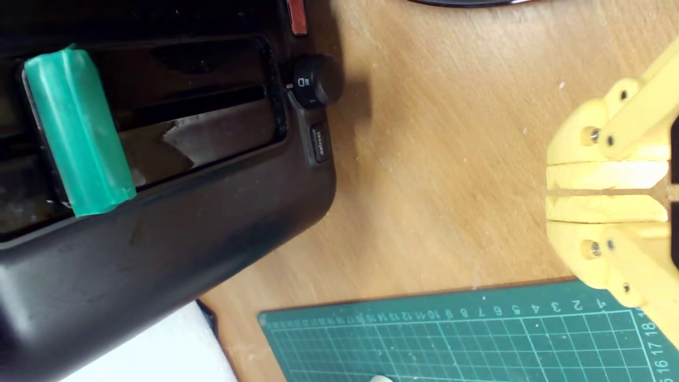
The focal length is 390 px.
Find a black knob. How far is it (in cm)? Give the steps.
Position in the image: (317, 80)
Edges: (317, 54), (317, 107)
Span in pixels = 107 - 54 = 53 px
Actual span ≈ 3.5 cm
Depth = focal length * actual span / span in pixels = 390 * 3.5 / 53 = 25.8 cm
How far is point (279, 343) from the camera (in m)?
0.529
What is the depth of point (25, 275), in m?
0.164
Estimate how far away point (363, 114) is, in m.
0.335
